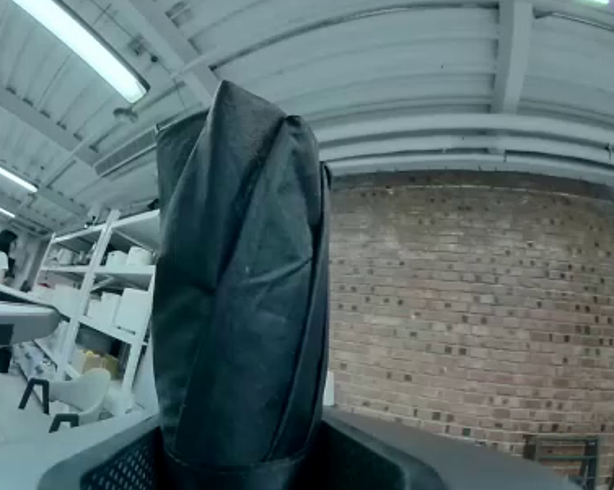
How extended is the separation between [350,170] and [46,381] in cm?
244.8

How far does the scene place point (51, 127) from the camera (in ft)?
5.572

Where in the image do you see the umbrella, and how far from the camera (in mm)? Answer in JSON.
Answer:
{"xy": [238, 383], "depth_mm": 64}

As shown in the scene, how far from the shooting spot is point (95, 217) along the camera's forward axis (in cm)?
195.3

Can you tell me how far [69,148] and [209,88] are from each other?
1.960 m

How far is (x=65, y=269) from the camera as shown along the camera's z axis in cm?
169.1

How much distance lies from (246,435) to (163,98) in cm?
241.9

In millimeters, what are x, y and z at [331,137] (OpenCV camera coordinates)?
(171, -683, 1591)

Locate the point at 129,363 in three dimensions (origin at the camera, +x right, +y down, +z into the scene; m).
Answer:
(-0.896, 0.597, 0.946)

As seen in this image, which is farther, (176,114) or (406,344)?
(176,114)

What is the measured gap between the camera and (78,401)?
0.753m

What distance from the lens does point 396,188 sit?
5.734 feet

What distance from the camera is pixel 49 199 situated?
9.426ft

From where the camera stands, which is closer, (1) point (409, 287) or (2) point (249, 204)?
(2) point (249, 204)

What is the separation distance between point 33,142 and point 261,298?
161.16 inches

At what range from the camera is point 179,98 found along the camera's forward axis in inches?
68.86

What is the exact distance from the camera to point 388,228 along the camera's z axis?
5.332 ft

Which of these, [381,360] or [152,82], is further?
[152,82]
